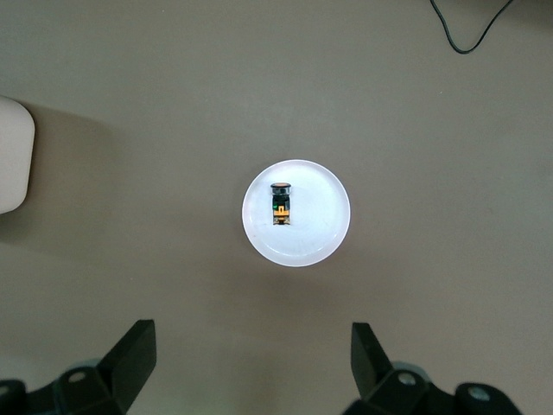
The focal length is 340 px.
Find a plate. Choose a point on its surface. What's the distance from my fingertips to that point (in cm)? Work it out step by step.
Where the fingertips would meet: at (256, 330), depth ≈ 16.4 cm
Plate: at (315, 231), depth ≈ 59.0 cm
Ahead = object depth − fingertip depth = 59.0 − 16.4 = 42.6 cm
Right of the fingertips ≈ 7.6 cm
Down from the fingertips ≈ -2.0 cm
Straight-line distance = √(ahead² + right² + down²) = √(42.6² + 7.6² + (-2.0)²) = 43.3 cm
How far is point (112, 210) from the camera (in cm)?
60.1
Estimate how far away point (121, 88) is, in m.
0.574
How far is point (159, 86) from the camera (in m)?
0.572
